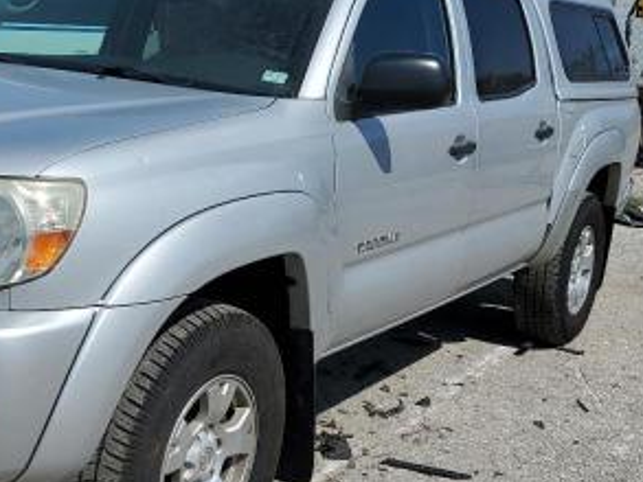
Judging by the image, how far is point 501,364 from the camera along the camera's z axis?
18.5 ft

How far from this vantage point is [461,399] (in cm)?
504

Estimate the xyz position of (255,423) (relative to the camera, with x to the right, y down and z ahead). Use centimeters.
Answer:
(-19, 53, 311)

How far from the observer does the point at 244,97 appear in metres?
3.26

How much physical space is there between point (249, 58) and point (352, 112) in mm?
374

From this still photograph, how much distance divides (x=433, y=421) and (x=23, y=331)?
269cm

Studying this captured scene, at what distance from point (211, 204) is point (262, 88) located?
0.68 m

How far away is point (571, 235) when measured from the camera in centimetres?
572

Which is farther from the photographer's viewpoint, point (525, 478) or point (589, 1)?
point (589, 1)

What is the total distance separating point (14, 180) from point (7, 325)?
0.32 m

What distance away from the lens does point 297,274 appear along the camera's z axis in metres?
3.17

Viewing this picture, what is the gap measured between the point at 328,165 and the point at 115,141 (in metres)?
0.87

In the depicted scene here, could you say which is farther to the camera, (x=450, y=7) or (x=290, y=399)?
(x=450, y=7)

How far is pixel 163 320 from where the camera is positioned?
2.63 metres

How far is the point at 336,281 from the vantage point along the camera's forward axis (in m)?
3.46

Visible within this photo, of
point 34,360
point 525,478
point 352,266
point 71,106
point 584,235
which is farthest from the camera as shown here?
point 584,235

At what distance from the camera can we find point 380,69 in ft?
11.0

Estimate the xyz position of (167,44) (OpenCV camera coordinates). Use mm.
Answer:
(-513, -655, 3612)

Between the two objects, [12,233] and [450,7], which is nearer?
[12,233]

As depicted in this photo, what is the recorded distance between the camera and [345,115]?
3.44m

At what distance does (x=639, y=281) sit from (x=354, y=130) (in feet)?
16.7

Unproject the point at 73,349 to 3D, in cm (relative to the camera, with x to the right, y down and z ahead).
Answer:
(-56, 25, 242)

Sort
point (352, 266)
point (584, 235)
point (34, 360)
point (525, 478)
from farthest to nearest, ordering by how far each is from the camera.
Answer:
point (584, 235) → point (525, 478) → point (352, 266) → point (34, 360)
